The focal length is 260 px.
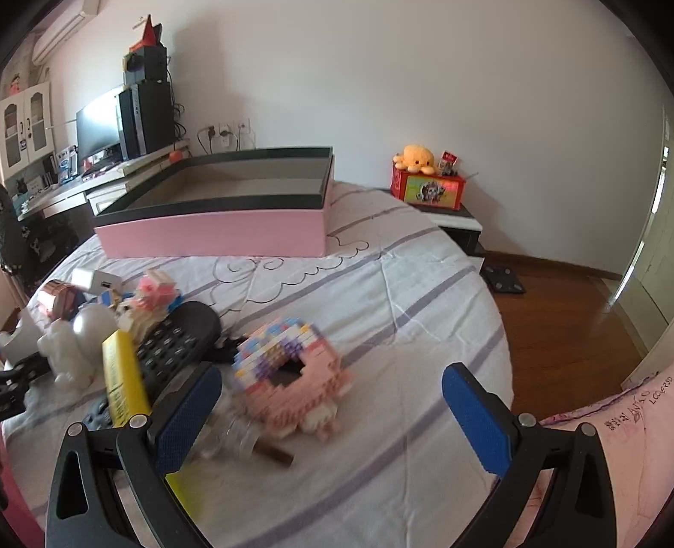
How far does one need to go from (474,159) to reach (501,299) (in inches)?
30.70

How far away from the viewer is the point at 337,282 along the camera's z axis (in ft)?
0.674

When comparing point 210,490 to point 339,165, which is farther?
point 339,165

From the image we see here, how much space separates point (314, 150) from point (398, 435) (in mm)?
399

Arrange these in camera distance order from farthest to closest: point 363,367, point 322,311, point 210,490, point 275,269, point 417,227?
point 417,227
point 275,269
point 322,311
point 363,367
point 210,490

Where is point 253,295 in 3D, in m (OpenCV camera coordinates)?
(-0.064, 0.016, 0.193)

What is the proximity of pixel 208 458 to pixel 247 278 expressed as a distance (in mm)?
144

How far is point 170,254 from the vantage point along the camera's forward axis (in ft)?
0.775

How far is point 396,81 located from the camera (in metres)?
0.990

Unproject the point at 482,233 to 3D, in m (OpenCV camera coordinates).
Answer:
(0.899, -0.258, 1.447)

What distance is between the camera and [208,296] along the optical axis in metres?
0.192

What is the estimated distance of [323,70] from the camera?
0.973 m

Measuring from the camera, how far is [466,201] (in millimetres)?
1333

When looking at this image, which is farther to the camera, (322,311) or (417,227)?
(417,227)

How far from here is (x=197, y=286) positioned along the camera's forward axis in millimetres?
201

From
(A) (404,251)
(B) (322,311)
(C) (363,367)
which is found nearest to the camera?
(C) (363,367)

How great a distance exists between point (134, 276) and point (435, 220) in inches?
41.81

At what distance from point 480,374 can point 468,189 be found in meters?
1.428

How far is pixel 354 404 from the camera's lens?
0.125 metres

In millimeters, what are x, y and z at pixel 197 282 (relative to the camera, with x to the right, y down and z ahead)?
(-119, 6, 205)

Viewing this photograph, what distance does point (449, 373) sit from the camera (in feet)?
0.323

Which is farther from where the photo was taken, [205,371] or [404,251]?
[404,251]

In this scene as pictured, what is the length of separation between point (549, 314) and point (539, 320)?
0.132 meters
